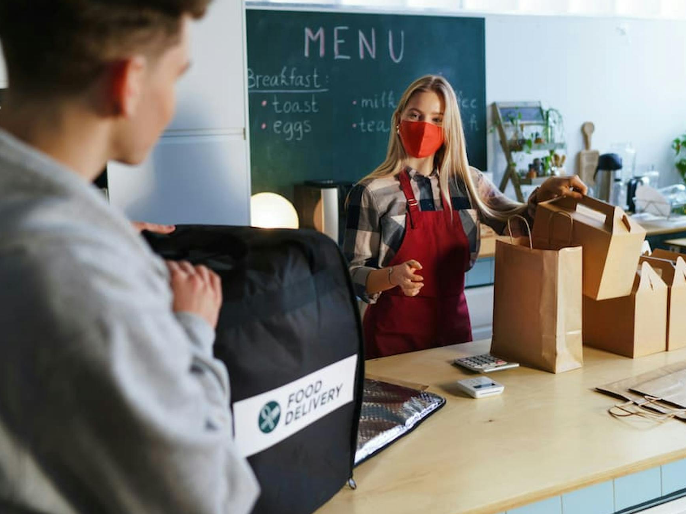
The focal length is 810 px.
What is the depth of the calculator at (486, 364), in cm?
172.5
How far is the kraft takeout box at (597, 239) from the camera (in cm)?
169.8
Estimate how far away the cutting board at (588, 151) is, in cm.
445.3
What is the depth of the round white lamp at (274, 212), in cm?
340.0
